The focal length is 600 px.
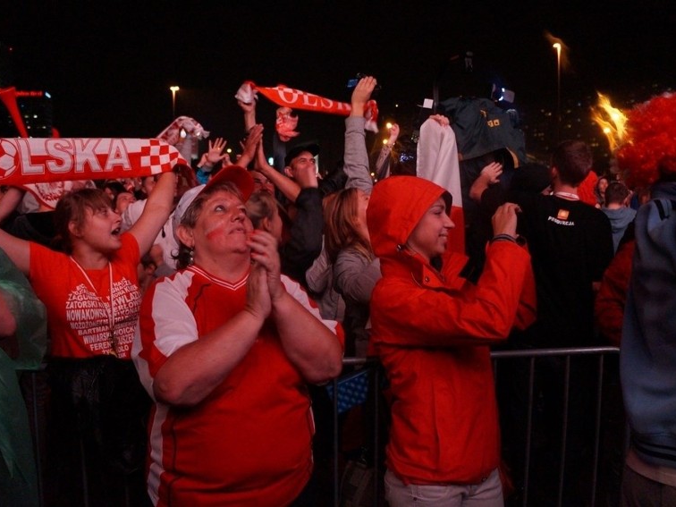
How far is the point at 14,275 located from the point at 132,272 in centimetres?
136

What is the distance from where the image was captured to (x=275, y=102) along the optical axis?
4.92 m

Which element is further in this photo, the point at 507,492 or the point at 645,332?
the point at 507,492

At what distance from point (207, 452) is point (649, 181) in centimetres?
195

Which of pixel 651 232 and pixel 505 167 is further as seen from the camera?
pixel 505 167

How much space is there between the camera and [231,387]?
2.24m

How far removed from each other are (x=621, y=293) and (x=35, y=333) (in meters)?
3.23

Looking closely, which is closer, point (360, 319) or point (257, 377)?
point (257, 377)

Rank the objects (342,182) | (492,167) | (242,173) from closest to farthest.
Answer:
1. (242,173)
2. (492,167)
3. (342,182)

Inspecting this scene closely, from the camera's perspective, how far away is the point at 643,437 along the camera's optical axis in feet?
6.64

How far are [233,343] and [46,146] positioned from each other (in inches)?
80.8

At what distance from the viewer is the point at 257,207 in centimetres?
366

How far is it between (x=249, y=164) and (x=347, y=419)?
6.63 feet

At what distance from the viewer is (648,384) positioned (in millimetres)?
2023

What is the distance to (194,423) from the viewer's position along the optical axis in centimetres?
221

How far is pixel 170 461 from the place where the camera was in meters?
2.25

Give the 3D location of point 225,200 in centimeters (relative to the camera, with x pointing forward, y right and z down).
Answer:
(262, -49, -23)

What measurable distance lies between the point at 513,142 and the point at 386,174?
1267mm

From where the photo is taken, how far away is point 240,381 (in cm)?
225

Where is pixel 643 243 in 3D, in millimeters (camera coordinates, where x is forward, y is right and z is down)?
(2017, 1024, -33)

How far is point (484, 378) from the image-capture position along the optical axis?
111 inches

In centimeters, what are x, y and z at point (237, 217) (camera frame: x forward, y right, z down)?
(257, -43, -15)

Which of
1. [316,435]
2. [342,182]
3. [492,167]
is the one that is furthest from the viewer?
[342,182]
